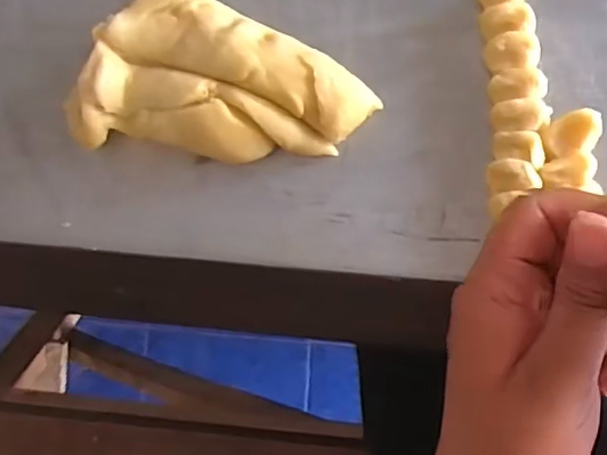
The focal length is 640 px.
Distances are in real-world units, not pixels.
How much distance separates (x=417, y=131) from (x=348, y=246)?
68 millimetres

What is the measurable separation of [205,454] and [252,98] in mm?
411

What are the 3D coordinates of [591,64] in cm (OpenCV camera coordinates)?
(14.0, -7.9, 28.8)

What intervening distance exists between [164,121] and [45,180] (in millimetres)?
92

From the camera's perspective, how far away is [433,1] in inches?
12.28

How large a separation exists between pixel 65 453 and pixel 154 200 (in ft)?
1.367

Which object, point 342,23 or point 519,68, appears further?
point 342,23

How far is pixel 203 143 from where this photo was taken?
1.094 feet

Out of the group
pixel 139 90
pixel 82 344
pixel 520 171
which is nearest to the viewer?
pixel 520 171

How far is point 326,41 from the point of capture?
1.067 ft

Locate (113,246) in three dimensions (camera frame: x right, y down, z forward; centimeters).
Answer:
(-10.0, 1.0, 36.9)

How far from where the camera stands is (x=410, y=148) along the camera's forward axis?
316mm

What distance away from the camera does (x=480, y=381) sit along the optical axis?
218 mm

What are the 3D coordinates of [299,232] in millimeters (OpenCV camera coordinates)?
(0, 2, 335)

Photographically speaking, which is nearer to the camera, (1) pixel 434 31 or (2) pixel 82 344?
(1) pixel 434 31

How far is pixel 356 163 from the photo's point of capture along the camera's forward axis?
0.324 meters

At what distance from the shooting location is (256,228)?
34.6 cm

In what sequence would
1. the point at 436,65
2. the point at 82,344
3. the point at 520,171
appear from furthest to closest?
the point at 82,344
the point at 436,65
the point at 520,171

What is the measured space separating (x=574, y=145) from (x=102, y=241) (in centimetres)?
25.5

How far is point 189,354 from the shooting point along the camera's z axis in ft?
3.851

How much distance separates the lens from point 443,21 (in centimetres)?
31.0

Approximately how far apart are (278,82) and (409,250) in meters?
0.105
